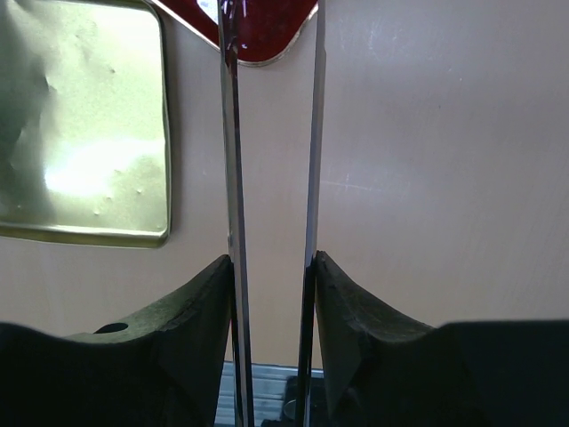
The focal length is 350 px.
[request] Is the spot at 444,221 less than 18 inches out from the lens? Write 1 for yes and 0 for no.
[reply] 1
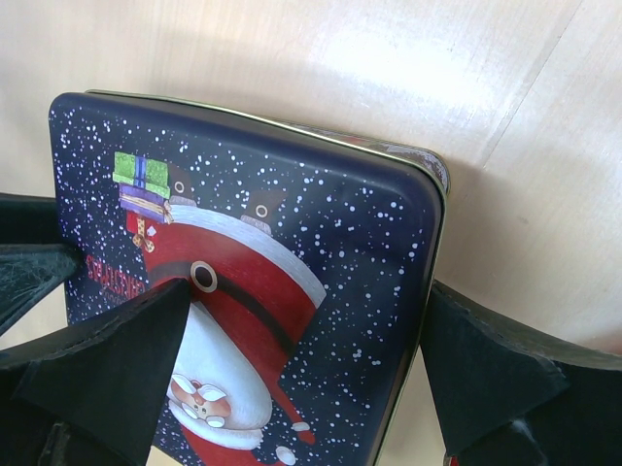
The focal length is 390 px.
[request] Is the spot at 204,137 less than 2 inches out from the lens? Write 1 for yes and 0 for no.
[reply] 0
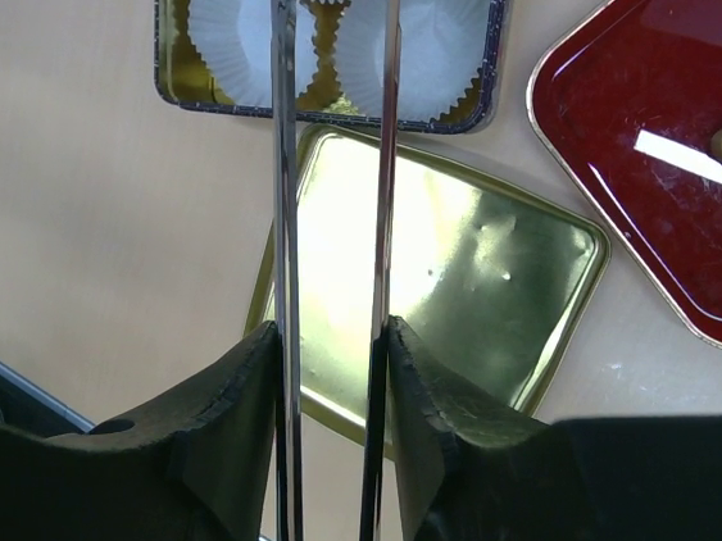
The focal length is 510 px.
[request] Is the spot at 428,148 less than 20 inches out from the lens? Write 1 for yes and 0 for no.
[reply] 1
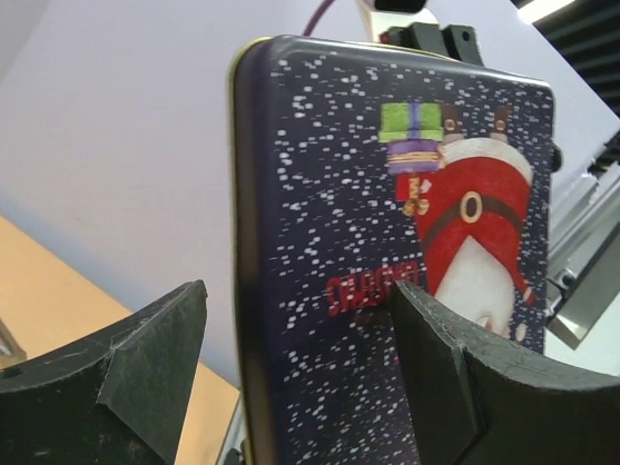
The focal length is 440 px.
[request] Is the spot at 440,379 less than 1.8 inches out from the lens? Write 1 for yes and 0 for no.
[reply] 0
